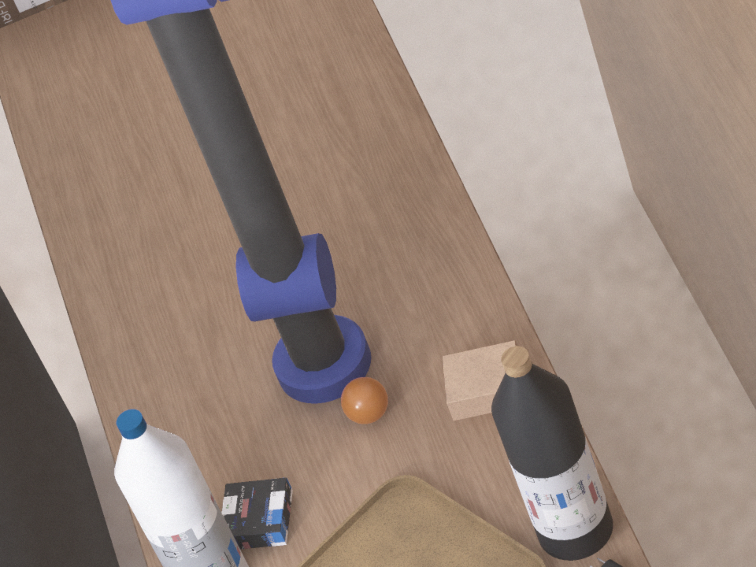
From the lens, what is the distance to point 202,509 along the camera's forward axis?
3068mm

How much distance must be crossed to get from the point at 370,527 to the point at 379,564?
0.185 feet

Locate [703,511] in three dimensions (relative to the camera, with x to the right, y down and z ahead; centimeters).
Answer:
(49.4, 34.6, 415.0)

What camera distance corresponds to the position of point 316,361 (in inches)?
130.90

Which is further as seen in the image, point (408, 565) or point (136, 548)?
point (136, 548)

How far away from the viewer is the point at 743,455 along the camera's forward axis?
13.778 feet

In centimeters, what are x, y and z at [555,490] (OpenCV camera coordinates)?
(19.5, 22.6, 299.7)

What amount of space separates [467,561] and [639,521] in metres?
1.08

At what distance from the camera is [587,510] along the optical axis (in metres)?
3.04

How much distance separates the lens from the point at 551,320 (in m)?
4.48

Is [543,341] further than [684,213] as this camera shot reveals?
Yes

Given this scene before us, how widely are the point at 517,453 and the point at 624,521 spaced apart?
215mm

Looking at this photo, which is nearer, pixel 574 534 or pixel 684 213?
pixel 574 534

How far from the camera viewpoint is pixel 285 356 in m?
3.37

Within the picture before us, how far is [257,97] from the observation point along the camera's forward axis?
12.296 ft

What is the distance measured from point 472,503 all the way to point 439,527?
50 mm

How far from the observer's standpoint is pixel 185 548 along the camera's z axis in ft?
10.12
